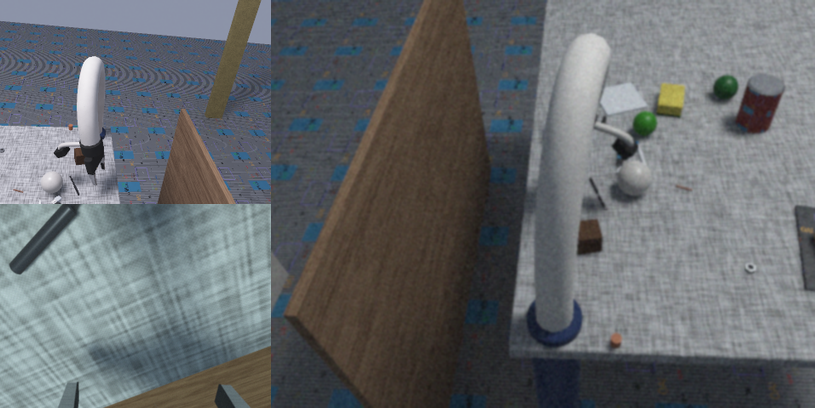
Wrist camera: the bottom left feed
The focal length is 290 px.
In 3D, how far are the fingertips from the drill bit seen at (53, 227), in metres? 0.084 metres
